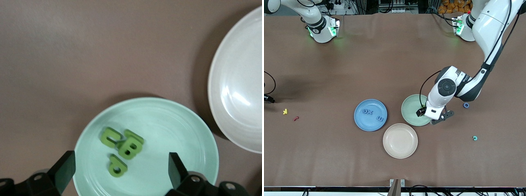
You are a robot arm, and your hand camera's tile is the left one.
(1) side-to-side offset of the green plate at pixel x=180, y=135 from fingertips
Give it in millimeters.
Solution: 80 millimeters to the right
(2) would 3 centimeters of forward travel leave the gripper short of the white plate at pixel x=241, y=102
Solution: yes
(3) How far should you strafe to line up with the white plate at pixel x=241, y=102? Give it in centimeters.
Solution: 16.6 centimeters to the right
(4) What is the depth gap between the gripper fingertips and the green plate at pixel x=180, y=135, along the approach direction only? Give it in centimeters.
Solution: 6.4 centimeters
